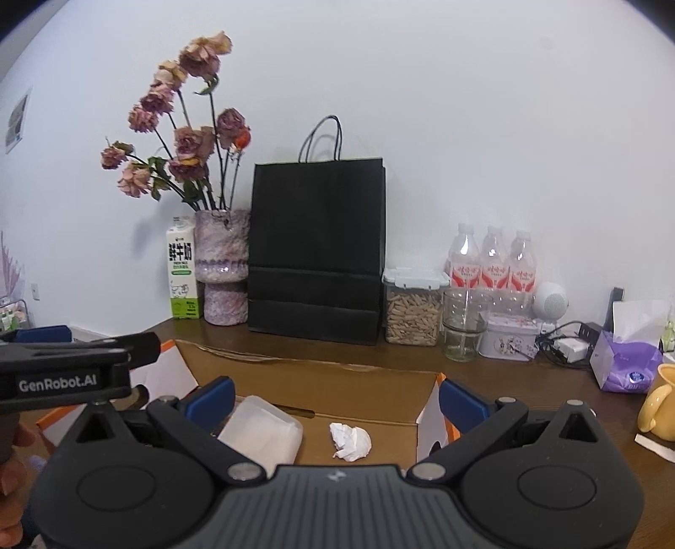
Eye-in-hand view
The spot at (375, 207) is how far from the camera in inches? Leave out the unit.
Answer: 19.8
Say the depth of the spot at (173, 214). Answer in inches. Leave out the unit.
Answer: 28.3
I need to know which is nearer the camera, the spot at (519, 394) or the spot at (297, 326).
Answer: spot at (519, 394)
